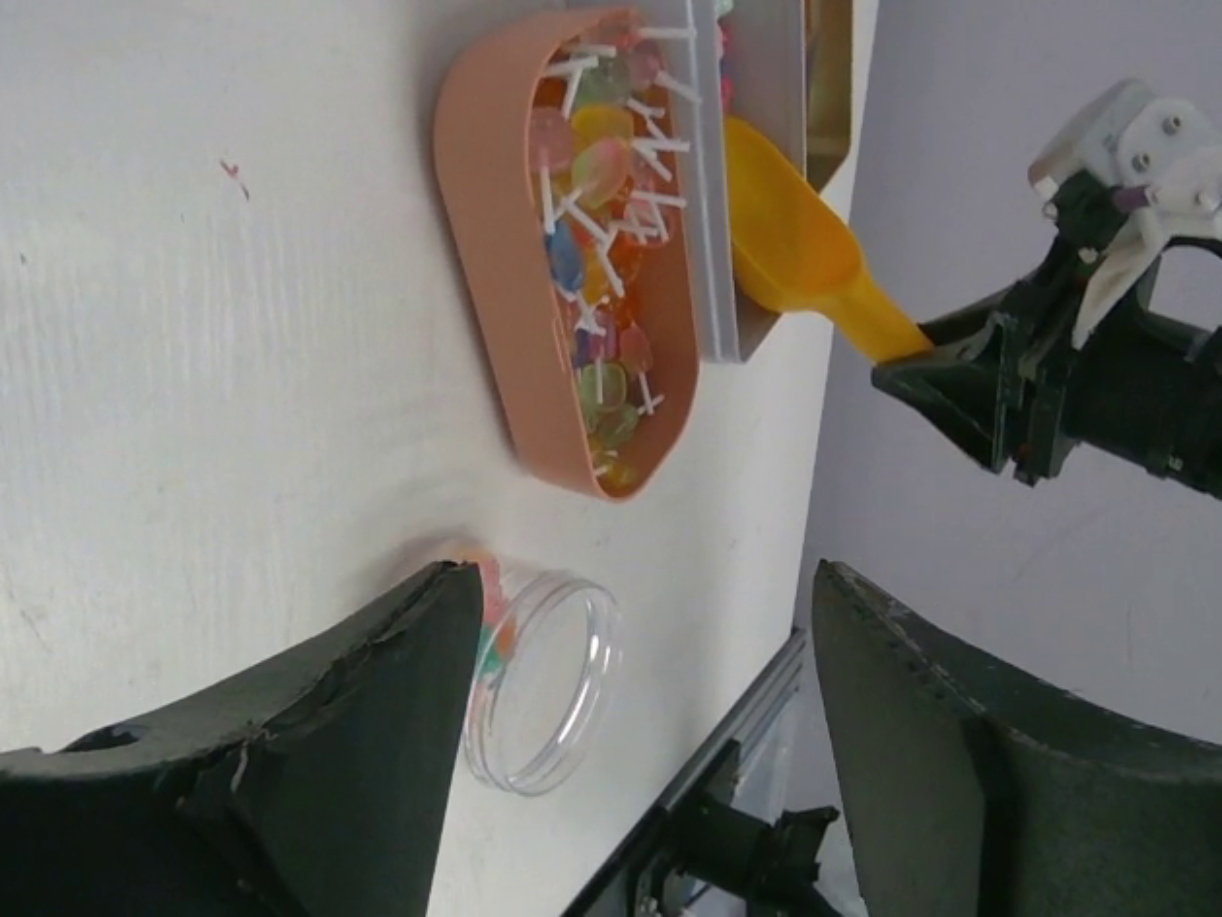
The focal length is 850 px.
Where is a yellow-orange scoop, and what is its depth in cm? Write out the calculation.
Location: (795, 253)
Endpoints: (756, 299), (842, 221)
Size in the image = √((842 - 756)² + (299 - 221)²) = 116 px
True size ≈ 5.4 cm
Depth = focal length · true size / size in the image = 850 · 5.4 / 116 = 39.6 cm
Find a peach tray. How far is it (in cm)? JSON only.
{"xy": [482, 150], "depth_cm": 26.6}
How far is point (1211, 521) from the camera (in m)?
0.740
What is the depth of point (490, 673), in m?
0.319
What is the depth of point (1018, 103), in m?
0.722
